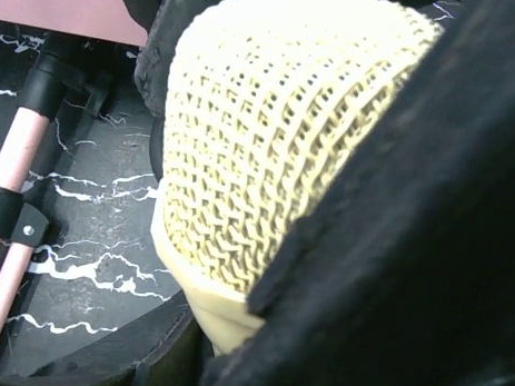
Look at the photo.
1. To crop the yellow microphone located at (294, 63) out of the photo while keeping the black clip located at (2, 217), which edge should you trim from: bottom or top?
Top
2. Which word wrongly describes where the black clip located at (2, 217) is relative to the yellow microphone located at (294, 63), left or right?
Right
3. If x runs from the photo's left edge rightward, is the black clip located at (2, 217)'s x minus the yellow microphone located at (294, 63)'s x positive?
No
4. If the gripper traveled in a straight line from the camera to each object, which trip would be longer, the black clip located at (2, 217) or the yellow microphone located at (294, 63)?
The black clip
